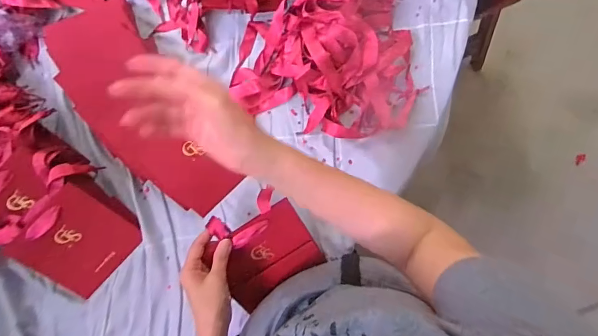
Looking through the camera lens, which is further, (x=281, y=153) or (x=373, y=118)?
(x=373, y=118)

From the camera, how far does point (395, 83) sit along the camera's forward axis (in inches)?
23.88

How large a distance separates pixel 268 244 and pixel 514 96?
4.308 ft

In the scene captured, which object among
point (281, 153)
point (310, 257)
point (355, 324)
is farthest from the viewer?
point (310, 257)

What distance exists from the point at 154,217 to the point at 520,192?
1.353 meters

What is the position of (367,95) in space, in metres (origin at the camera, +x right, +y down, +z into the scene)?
(0.106, -0.113, 0.586)

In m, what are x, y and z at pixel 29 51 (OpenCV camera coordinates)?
(-0.473, -0.203, 0.659)

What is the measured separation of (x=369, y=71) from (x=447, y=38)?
0.148 metres

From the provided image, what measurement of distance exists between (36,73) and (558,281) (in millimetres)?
1653

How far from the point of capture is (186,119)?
369mm

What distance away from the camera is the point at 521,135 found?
1429 mm

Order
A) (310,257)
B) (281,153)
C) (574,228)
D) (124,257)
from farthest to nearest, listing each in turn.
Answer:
1. (574,228)
2. (124,257)
3. (310,257)
4. (281,153)

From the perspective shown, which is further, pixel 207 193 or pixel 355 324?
pixel 207 193

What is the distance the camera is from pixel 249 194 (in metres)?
0.590

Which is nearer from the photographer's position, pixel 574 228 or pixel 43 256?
pixel 43 256

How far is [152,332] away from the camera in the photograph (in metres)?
0.575

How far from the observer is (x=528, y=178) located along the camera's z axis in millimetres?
1419

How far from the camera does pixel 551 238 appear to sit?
1376 mm

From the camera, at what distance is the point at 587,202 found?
1.340 meters

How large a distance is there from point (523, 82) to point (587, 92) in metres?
0.205

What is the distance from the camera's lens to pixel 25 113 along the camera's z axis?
57.8 cm

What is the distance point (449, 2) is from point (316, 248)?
446 millimetres

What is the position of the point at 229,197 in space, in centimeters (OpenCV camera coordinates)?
(-10.9, 4.6, 59.3)
